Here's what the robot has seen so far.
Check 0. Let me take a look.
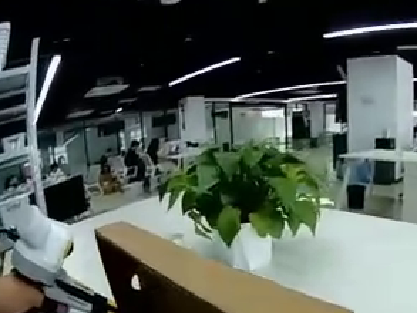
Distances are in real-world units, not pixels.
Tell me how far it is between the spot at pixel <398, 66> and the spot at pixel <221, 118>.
3.71 meters
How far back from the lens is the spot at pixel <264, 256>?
0.70 meters
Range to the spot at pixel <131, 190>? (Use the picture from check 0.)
5.57 meters
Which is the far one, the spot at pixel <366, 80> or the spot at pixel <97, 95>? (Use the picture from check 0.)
the spot at pixel <97, 95>
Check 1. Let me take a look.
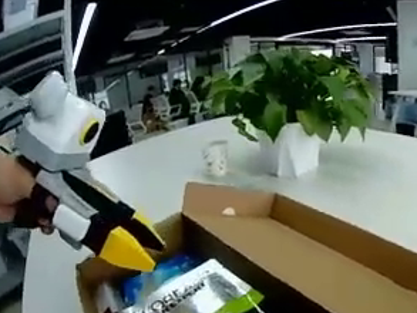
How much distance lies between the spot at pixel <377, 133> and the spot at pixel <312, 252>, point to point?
0.87 meters
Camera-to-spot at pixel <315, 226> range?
0.37 meters
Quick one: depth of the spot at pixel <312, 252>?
0.32 meters
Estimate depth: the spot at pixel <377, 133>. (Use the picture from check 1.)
1.00 meters
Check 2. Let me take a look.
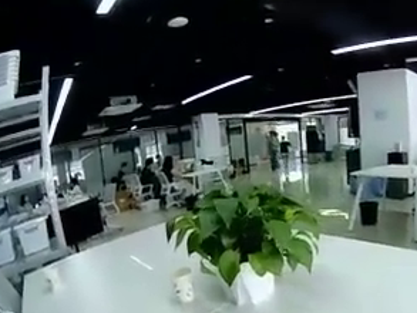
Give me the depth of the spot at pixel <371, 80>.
5.21 meters
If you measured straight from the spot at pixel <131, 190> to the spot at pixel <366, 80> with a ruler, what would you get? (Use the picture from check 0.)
4.79 meters
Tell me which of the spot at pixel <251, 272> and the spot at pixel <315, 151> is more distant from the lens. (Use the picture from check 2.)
the spot at pixel <315, 151>
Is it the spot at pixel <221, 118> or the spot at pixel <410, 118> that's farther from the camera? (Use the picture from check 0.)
the spot at pixel <221, 118>
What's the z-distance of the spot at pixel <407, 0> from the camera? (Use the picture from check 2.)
2.58 meters
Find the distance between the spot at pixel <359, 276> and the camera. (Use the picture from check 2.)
0.73 meters
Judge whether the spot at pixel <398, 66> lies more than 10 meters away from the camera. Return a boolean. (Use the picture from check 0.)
false
